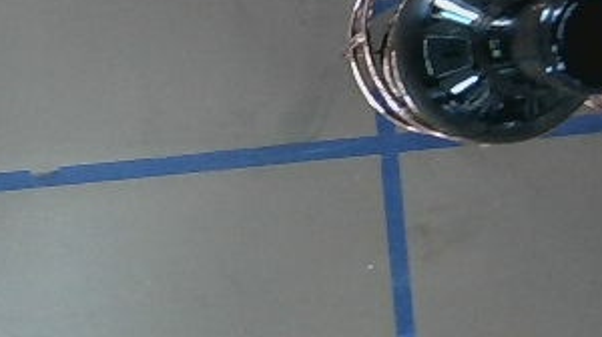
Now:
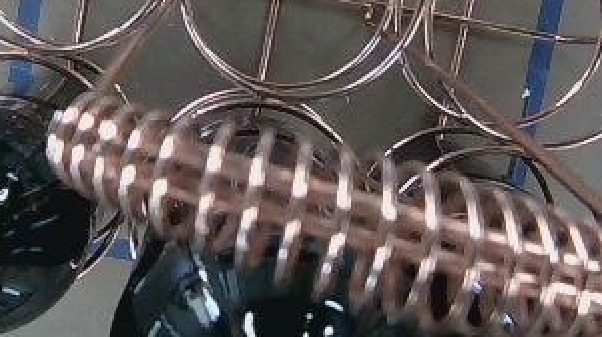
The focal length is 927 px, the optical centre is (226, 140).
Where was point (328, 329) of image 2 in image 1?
out of view
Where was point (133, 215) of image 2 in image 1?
moved
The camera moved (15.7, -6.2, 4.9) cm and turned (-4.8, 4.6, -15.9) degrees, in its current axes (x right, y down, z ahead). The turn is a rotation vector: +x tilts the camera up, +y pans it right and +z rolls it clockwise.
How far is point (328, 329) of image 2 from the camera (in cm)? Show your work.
In image 1: out of view, so can't triangulate
Depth ≈ 17.5 cm
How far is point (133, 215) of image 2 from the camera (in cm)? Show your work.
In image 1: it moved, so can't triangulate
Depth ≈ 11.8 cm
